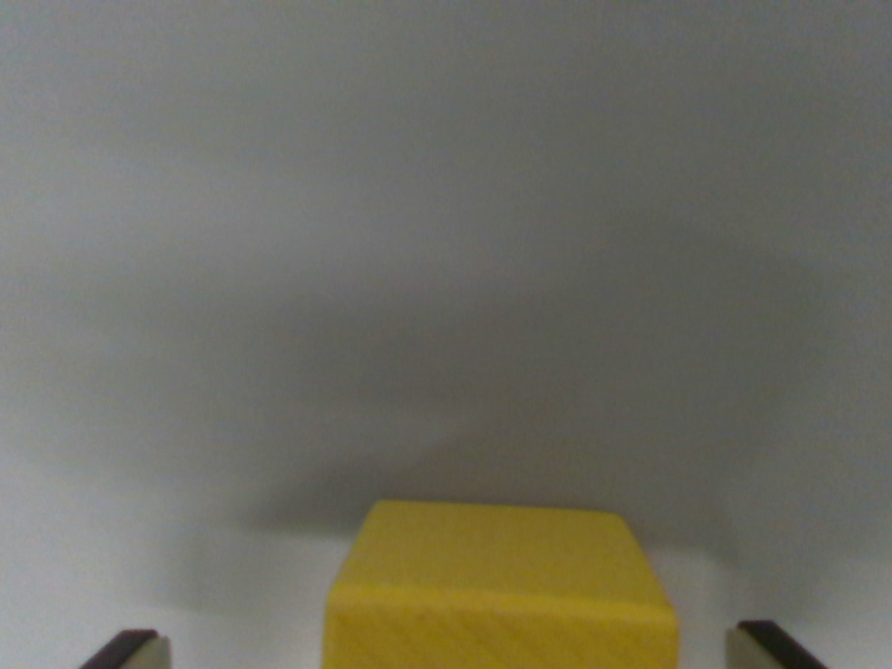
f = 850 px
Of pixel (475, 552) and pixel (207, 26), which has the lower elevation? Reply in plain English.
Of pixel (475, 552) and pixel (207, 26), pixel (207, 26) is lower.
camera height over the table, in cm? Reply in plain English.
The lens's height over the table is 14.1 cm.
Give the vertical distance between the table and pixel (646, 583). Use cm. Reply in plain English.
Pixel (646, 583) is 3.2 cm above the table.
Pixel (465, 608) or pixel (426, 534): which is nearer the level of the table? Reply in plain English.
Of pixel (465, 608) and pixel (426, 534), pixel (426, 534) is lower.
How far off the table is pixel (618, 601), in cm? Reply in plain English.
Pixel (618, 601) is 3.9 cm above the table.
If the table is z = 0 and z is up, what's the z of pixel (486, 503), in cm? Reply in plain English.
Relative to the table, the height of pixel (486, 503) is 0.0 cm.
